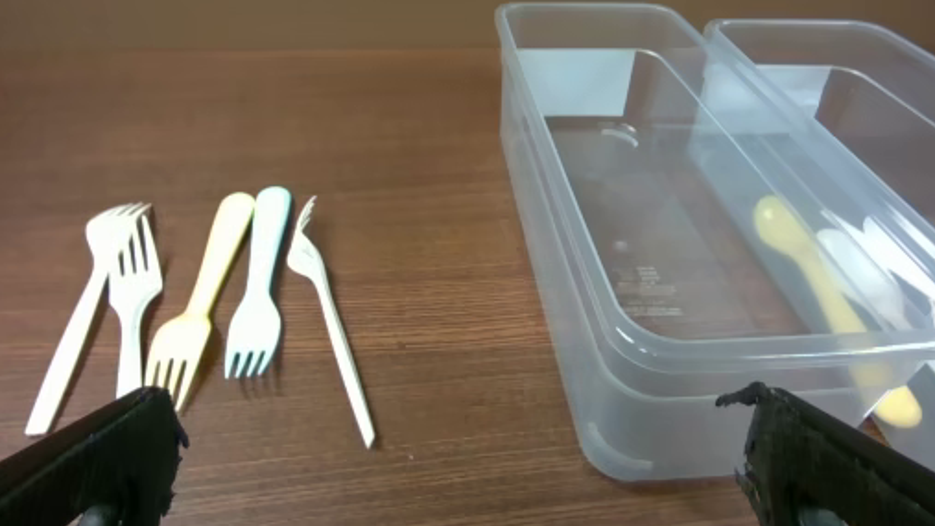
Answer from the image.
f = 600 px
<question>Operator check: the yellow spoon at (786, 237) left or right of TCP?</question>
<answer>right</answer>
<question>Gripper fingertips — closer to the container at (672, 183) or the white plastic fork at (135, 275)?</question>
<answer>the white plastic fork</answer>
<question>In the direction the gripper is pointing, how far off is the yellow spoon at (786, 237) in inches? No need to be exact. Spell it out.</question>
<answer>eight inches</answer>
